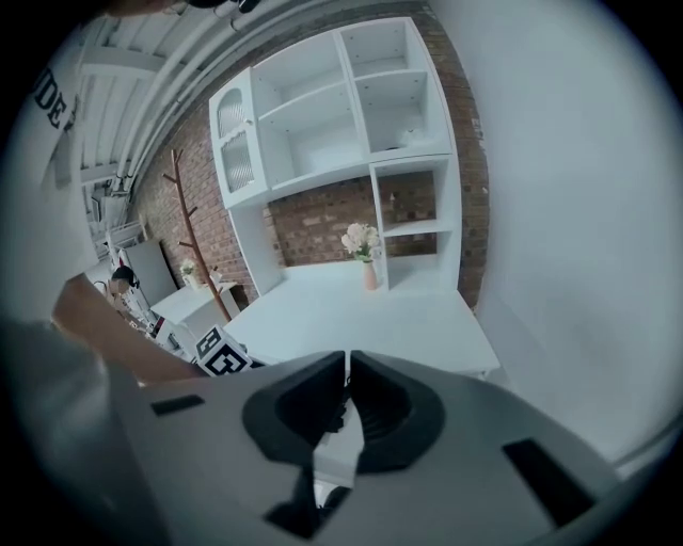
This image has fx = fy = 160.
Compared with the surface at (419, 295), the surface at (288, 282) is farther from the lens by 38.3 cm.
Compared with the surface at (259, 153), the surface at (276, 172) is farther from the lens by 10.3 cm.
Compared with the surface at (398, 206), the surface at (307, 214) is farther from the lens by 13.0 cm.
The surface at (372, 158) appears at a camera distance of 46.4 cm.
